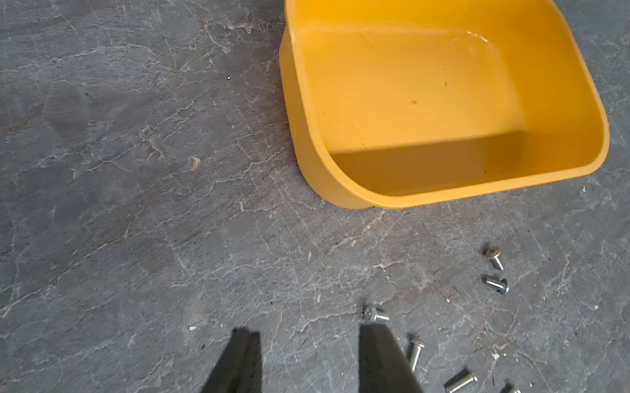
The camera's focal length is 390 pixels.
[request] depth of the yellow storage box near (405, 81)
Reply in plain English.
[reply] That's 318 millimetres.
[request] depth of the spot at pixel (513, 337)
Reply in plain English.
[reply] That's 303 millimetres.
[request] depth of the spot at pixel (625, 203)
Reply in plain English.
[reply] That's 380 millimetres.
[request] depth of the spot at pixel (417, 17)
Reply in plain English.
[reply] That's 322 millimetres.
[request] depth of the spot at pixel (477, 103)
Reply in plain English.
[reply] That's 341 millimetres.
